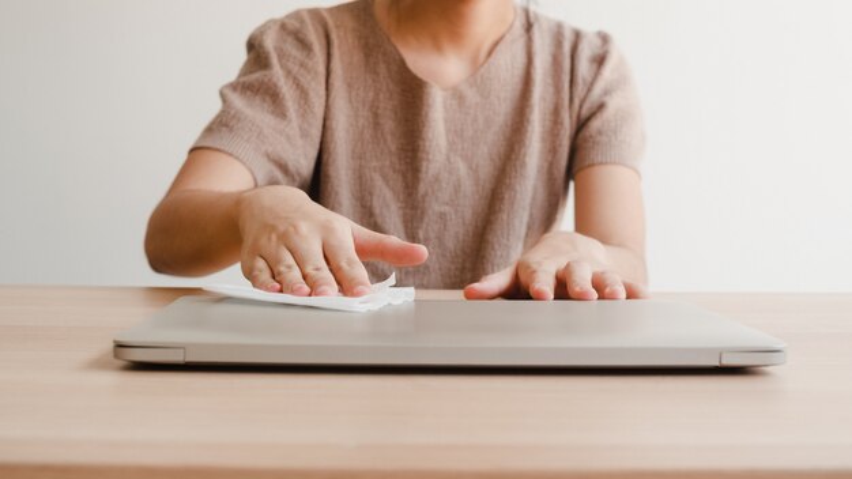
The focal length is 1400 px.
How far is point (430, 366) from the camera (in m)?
0.64
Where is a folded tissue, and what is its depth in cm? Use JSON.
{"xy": [335, 304], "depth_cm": 72.2}
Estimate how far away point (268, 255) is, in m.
0.83
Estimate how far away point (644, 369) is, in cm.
64.4
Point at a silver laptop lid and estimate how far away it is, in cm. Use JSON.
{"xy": [448, 335], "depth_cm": 64.6}
